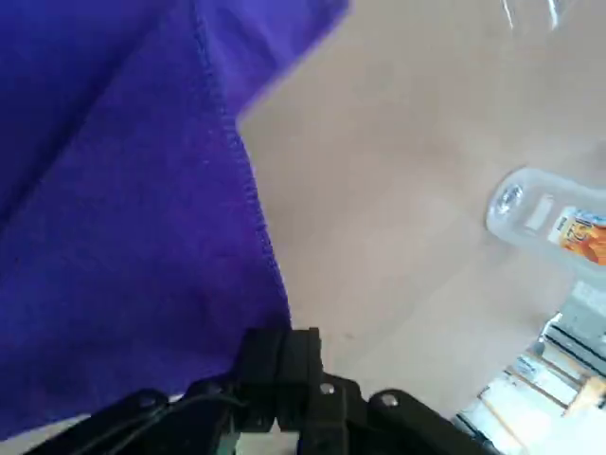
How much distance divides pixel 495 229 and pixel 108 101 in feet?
1.349

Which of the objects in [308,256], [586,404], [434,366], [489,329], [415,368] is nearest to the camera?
[308,256]

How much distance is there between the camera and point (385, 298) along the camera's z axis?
0.392m

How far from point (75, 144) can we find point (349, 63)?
0.545 feet

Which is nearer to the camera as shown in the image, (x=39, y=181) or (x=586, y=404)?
(x=39, y=181)

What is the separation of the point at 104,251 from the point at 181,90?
86mm

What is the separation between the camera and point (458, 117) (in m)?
0.317

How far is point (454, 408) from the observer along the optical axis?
72.8 cm

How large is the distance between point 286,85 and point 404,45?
0.314 ft

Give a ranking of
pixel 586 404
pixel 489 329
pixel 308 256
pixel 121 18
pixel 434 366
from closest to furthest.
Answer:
pixel 121 18 → pixel 308 256 → pixel 434 366 → pixel 489 329 → pixel 586 404

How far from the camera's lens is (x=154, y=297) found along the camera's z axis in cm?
18.7

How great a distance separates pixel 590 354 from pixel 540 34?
31.13 inches

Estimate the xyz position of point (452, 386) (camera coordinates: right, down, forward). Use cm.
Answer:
(26.4, 27.9, 65.6)

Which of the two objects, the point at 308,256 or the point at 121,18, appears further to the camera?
the point at 308,256

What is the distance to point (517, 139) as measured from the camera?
1.259 ft

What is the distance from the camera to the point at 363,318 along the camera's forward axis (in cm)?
38.7

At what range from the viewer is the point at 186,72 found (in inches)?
6.58

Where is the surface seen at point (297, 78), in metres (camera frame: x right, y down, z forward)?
(-0.005, -0.093, 0.222)

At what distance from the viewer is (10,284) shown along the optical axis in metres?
0.172

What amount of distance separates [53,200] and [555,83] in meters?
0.447

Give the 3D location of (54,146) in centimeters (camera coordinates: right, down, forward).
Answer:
(-11.6, -3.9, 16.7)

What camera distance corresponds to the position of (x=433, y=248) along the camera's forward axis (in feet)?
1.298

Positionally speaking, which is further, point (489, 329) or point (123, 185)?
point (489, 329)
